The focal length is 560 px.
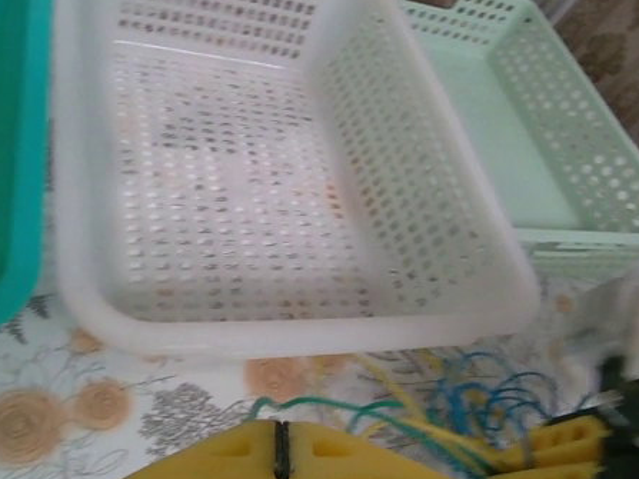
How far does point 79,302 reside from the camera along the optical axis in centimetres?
21.2

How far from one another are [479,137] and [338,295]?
28.9cm

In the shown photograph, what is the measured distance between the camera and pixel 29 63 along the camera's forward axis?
268mm

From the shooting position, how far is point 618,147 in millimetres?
558

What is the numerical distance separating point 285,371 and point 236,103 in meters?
0.237

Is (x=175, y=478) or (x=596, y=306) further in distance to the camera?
(x=596, y=306)

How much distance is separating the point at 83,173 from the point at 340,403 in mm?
212

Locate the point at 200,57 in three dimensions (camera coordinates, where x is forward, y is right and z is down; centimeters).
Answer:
(48.3, -10.5, -16.0)

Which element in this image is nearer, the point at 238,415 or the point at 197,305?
the point at 238,415

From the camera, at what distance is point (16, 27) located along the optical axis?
32.0 centimetres

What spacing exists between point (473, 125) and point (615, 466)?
43.7cm

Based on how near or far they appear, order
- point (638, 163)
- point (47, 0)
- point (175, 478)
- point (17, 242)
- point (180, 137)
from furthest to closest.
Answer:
point (638, 163) > point (180, 137) > point (47, 0) > point (17, 242) > point (175, 478)

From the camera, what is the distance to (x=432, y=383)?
397 mm

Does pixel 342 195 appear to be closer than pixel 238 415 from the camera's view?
No

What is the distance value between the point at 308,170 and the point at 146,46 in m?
0.174

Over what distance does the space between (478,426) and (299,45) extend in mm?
356

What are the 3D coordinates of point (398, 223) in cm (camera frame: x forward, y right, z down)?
(42.0, 5.7, -1.2)

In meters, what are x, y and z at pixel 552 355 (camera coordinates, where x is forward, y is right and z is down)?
(0.464, 0.187, 0.093)

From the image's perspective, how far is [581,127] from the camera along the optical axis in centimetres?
59.4

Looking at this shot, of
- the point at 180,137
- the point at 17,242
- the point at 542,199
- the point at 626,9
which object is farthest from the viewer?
the point at 626,9

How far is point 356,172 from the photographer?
461mm

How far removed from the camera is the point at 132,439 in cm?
29.1

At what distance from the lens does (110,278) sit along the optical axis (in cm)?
32.8
